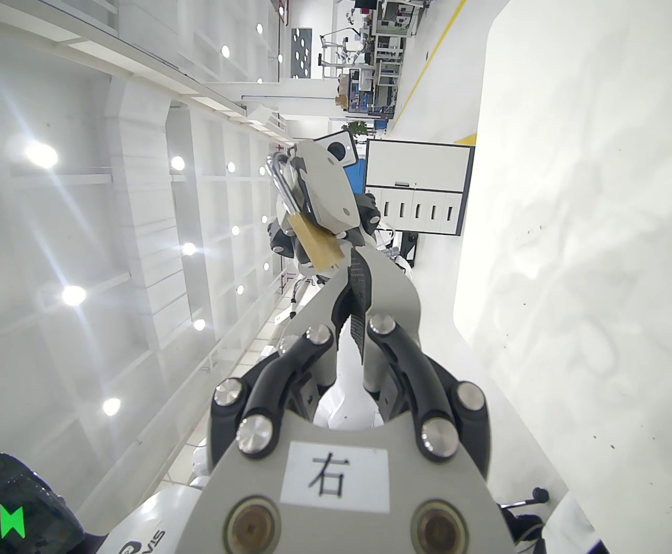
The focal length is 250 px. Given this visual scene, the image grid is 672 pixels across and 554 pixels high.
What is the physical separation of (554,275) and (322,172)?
306 millimetres

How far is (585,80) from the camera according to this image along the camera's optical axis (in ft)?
0.814

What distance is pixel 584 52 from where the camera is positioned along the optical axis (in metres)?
0.245

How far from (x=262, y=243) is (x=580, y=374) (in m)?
8.053

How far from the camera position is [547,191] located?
31.5 centimetres

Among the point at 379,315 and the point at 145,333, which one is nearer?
the point at 379,315

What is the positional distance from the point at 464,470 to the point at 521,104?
48.2 cm

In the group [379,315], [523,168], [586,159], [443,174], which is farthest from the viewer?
[443,174]

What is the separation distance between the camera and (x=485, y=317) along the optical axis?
0.463m

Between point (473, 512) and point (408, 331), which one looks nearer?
point (473, 512)

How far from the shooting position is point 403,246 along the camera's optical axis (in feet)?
11.098

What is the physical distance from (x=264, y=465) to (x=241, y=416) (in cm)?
1.9

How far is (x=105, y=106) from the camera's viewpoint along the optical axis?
10.683 feet

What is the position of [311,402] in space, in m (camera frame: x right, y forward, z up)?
(-0.011, 0.101, -0.058)

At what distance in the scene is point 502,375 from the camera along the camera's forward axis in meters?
0.392

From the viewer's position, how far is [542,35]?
12.08 inches

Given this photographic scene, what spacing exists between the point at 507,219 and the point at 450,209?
1.837 metres

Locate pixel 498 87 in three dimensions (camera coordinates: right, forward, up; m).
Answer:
(0.279, 0.425, 0.302)

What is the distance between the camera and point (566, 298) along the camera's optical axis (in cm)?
27.9

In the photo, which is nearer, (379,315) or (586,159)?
(379,315)

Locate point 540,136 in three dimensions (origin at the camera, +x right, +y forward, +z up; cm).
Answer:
(27.0, 32.5, 16.6)

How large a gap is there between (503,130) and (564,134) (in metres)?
0.146

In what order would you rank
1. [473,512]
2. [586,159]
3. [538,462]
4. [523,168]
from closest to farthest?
1. [473,512]
2. [586,159]
3. [523,168]
4. [538,462]
